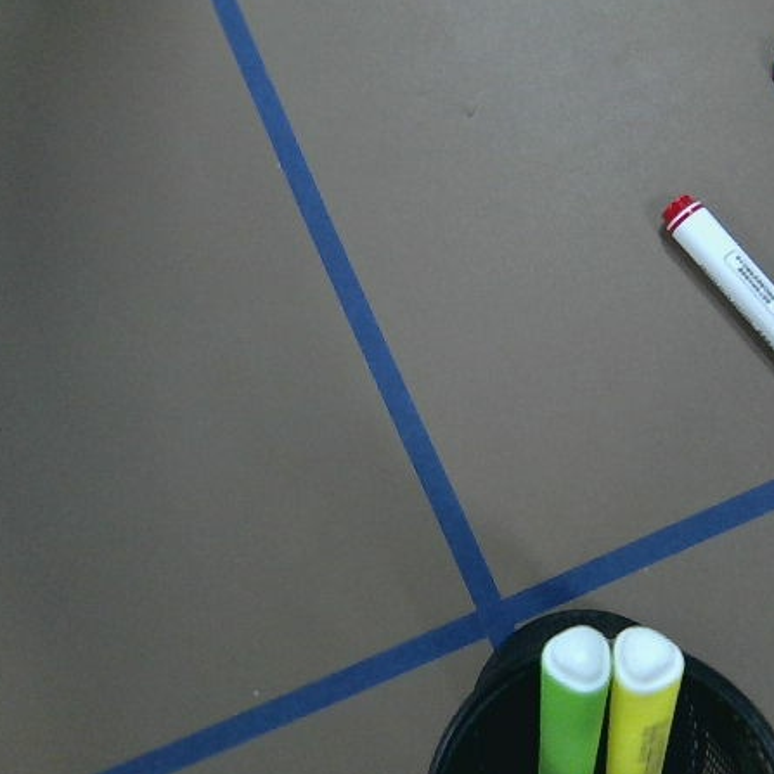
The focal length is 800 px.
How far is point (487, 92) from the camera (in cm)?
31.5
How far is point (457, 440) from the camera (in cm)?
29.2
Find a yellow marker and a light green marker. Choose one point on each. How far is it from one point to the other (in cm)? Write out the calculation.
Yellow marker: pixel (646, 658), depth ≈ 17.2 cm
Light green marker: pixel (577, 664), depth ≈ 17.2 cm
Difference across the image ≈ 1.5 cm
Depth difference = 17.2 - 17.2 = 0.0 cm
Total distance = sqrt(difference across the image^2 + depth difference^2) = sqrt(1.5^2 + 0.0^2) = 1.5 cm
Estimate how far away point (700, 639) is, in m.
0.275
